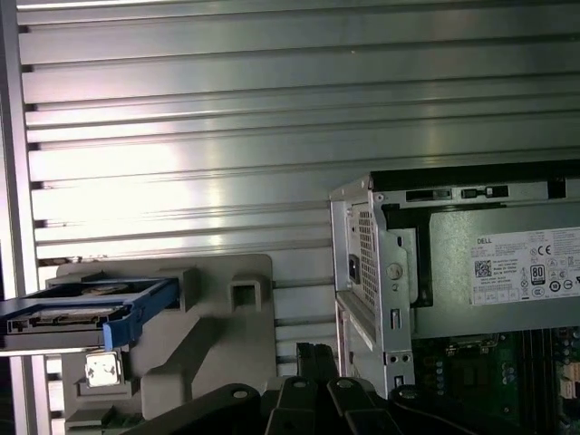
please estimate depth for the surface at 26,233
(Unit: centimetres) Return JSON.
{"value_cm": 36.5}
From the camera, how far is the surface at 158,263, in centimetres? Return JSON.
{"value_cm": 36.6}
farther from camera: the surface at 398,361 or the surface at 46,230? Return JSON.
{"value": "surface at 46,230"}
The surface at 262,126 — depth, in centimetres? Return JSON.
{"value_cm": 36.9}
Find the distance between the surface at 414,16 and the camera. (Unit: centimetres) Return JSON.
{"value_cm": 37.1}
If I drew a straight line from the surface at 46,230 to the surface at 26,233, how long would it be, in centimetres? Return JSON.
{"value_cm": 2.1}
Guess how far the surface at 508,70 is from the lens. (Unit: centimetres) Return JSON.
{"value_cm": 37.5}
